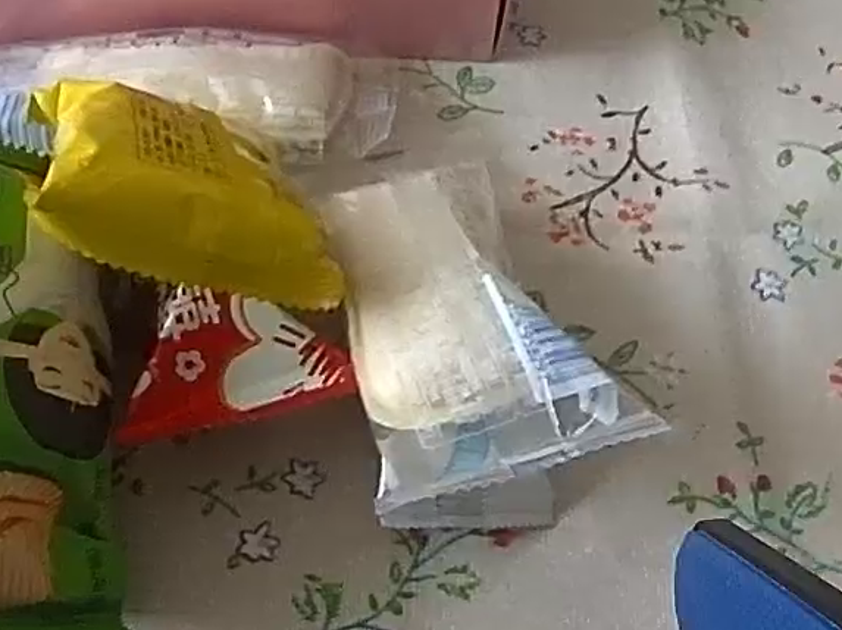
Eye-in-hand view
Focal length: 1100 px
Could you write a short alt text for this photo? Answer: Several colorful and clear wrapped packets lie in a pile on a floral cloth.
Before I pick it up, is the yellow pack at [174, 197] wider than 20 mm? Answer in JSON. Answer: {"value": true}
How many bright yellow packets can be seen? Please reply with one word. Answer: One
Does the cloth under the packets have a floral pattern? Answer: Yes, the cloth is printed with flowers and leafy sprigs.
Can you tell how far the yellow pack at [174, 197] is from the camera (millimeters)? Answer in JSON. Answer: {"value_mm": 201}
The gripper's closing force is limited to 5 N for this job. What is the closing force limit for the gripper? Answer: It is 5 N.
